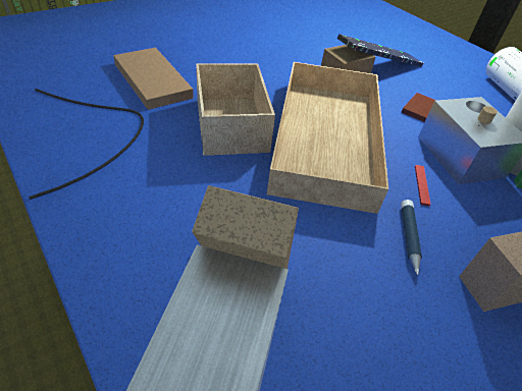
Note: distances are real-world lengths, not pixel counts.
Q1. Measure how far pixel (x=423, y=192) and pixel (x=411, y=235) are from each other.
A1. 0.10 m.

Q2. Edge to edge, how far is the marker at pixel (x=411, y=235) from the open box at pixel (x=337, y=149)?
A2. 0.03 m.

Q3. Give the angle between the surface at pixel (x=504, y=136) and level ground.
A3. 0 degrees.

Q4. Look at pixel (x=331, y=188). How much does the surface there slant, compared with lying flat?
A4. 90 degrees.

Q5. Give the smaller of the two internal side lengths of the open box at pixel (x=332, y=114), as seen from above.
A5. 0.14 m.

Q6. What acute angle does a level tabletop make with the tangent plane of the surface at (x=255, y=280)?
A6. 0 degrees.

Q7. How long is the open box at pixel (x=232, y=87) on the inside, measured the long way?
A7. 0.13 m.

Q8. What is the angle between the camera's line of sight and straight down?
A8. 44 degrees.

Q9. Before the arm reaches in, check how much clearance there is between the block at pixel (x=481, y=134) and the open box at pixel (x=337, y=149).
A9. 0.07 m.

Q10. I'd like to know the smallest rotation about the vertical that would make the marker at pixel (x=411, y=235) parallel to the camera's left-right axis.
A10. 81 degrees.

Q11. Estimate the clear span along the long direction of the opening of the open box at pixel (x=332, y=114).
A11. 0.28 m.

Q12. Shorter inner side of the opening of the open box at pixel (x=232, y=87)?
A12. 0.09 m.

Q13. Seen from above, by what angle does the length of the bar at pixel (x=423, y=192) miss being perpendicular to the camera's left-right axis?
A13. 5 degrees.

